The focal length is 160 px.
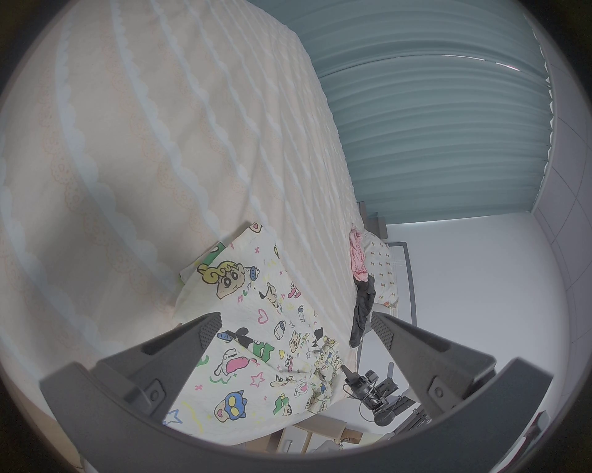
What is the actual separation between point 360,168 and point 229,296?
62.49 inches

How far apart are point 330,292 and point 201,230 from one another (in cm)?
45.3

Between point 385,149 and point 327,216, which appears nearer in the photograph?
point 327,216

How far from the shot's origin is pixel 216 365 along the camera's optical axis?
0.402 ft

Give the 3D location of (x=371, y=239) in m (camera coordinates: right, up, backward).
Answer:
(0.696, -0.024, -1.384)

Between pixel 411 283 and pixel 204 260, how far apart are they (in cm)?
163.7

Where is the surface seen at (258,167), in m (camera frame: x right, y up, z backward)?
(-0.059, 0.111, -0.241)

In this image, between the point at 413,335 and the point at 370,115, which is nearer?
the point at 413,335

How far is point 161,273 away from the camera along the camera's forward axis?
0.11 m

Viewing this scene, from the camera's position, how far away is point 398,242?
1612mm

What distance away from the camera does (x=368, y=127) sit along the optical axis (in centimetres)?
108.0

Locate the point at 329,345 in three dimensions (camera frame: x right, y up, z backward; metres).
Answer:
(0.096, -0.314, -0.398)

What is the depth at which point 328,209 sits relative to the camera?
21.91 inches

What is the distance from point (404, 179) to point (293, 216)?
1550 millimetres

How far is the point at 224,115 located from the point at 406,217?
2067 mm

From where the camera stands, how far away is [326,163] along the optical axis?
0.60m

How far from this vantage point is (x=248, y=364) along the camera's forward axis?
6.15 inches

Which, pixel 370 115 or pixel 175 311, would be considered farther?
pixel 370 115

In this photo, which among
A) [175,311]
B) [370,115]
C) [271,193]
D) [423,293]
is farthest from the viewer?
[423,293]

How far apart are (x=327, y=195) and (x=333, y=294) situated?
1.149 ft

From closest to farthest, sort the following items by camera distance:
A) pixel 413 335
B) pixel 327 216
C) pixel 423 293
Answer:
pixel 413 335
pixel 327 216
pixel 423 293

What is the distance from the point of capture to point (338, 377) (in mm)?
420

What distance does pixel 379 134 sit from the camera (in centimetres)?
109.3
